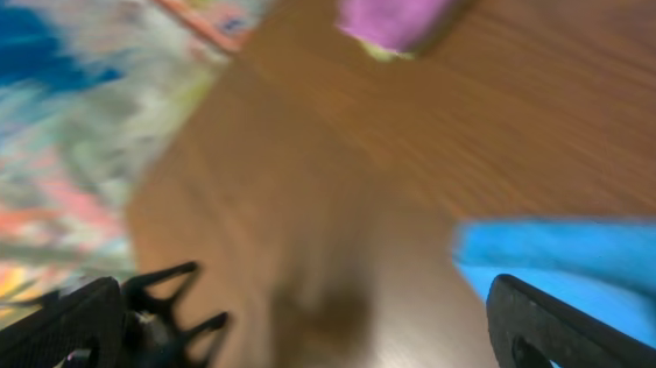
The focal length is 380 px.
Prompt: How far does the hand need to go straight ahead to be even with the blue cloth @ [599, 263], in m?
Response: 0.163 meters.

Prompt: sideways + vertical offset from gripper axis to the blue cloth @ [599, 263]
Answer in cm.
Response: It's 23.2 centimeters right and 11.8 centimeters down.

